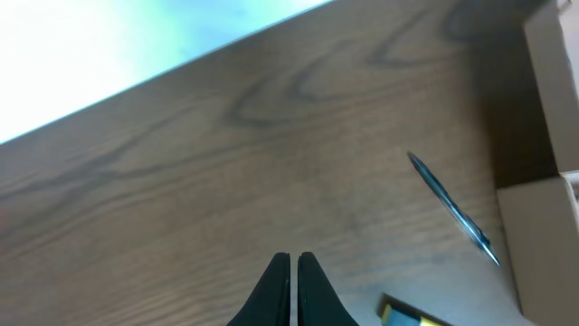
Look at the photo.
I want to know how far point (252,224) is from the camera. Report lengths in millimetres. 352 millimetres
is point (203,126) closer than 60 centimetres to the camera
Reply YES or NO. YES
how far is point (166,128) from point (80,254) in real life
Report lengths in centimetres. 19.5 centimetres
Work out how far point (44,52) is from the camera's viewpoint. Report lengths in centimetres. 31.2 centimetres
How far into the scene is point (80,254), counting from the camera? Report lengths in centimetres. 37.2 centimetres
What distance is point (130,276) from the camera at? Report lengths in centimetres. 35.8 centimetres
